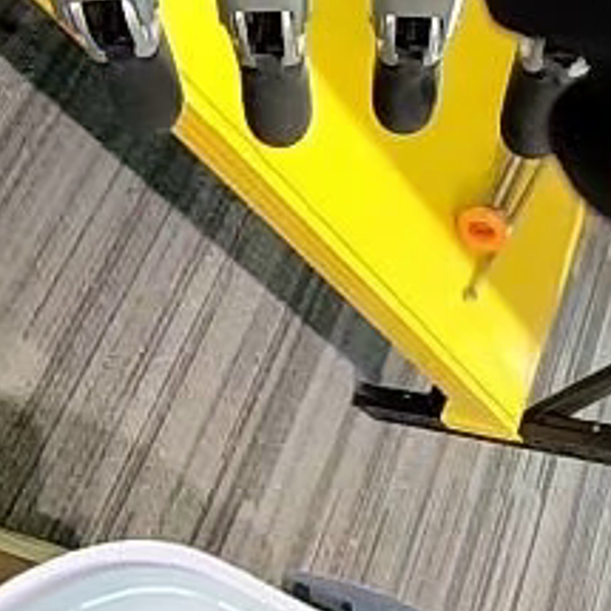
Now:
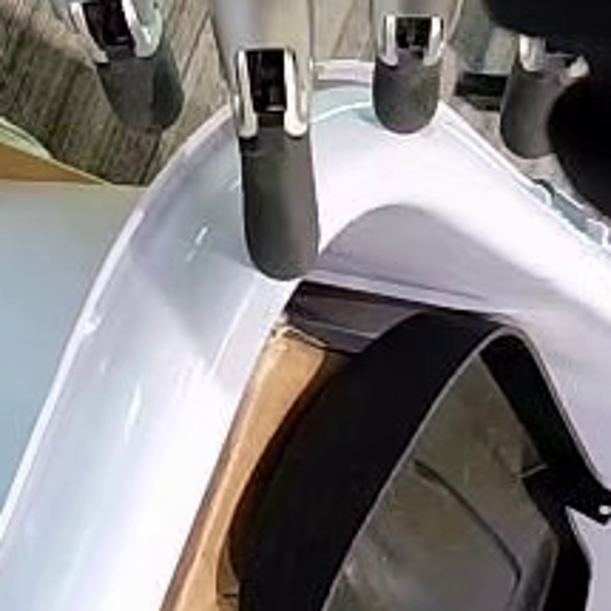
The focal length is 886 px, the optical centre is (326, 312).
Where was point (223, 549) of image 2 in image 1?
out of view
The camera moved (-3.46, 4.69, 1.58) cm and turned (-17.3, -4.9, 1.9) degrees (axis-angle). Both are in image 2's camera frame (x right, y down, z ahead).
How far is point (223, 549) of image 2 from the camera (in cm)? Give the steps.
In image 1: out of view, so can't triangulate
Depth ~ 27.2 cm
